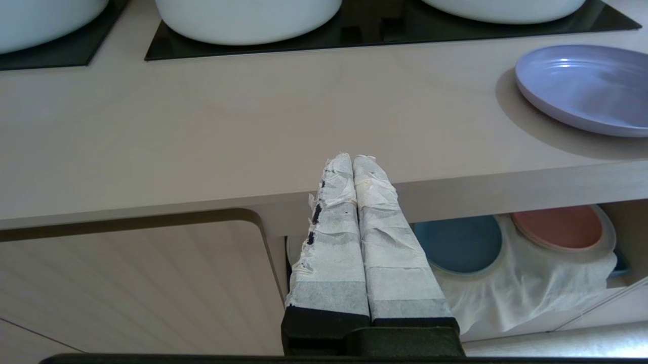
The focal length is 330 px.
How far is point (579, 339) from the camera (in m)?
1.08
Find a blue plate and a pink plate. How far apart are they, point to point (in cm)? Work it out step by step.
Blue plate: pixel (458, 242), depth ≈ 78.1 cm
Pink plate: pixel (557, 225), depth ≈ 79.8 cm
Difference across the image ≈ 25.2 cm
Depth difference = 79.8 − 78.1 = 1.7 cm
Distance = √(difference across the image² + depth difference²) = √(25.2² + 1.7²) = 25.3 cm
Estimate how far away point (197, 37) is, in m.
0.52
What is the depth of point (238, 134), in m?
0.40
